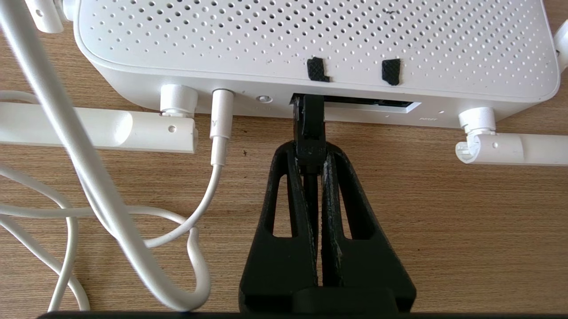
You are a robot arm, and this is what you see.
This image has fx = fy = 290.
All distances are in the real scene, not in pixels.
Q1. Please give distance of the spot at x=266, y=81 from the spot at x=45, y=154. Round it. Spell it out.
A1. Eleven centimetres.

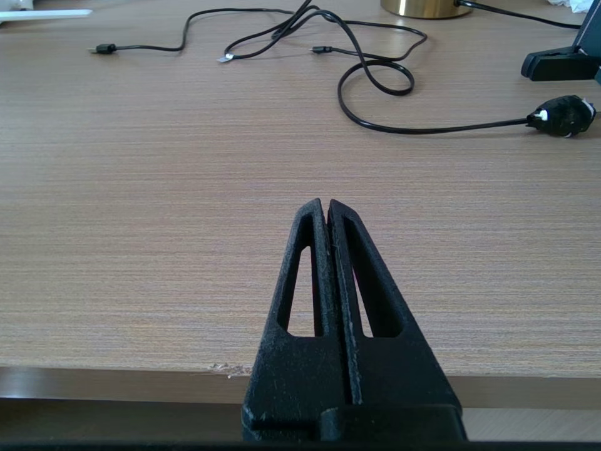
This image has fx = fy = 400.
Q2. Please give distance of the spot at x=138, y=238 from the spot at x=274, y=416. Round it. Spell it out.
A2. Twenty centimetres.

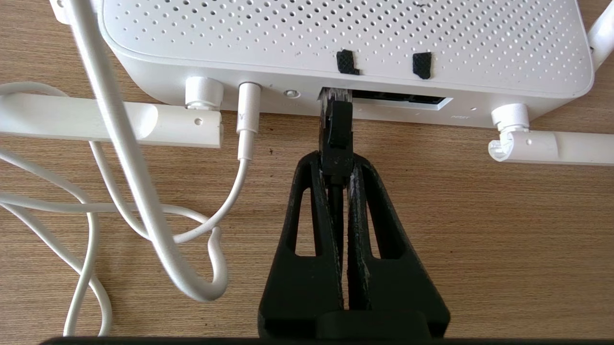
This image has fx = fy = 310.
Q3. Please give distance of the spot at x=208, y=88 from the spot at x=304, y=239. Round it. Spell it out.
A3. Eight centimetres.

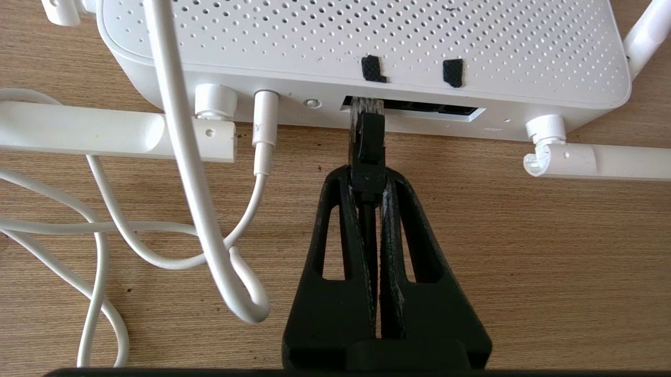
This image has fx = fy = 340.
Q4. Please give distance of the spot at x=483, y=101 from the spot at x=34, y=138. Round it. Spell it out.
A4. Fifteen centimetres.

